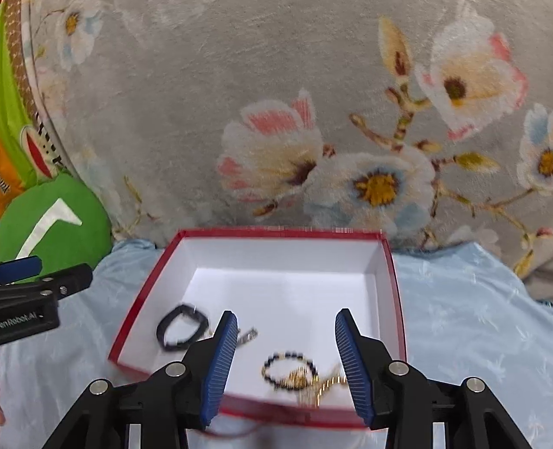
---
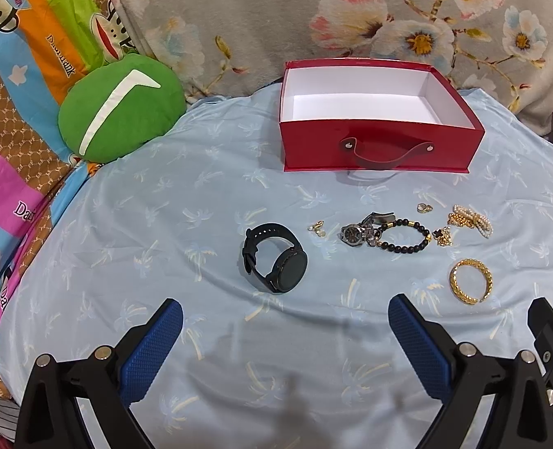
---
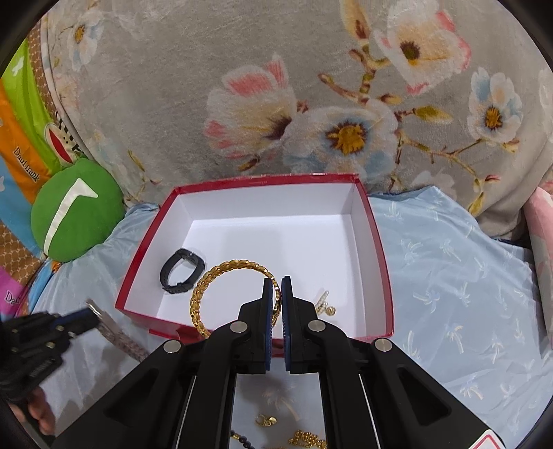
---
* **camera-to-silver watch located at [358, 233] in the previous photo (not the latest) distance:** 11.0 inches
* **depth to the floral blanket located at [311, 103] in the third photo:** 11.6 inches
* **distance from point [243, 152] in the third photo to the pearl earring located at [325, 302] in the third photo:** 12.0 inches
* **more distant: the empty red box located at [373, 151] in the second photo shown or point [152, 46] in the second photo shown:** point [152, 46] in the second photo shown
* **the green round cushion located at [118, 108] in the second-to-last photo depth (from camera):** 19.3 inches
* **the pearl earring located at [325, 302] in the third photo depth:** 10.8 inches
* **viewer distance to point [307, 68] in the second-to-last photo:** 18.0 inches
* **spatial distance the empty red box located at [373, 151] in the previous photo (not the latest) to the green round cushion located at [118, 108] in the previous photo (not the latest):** 23.3 inches
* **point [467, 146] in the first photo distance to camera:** 11.9 inches
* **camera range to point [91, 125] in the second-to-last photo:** 18.0 inches
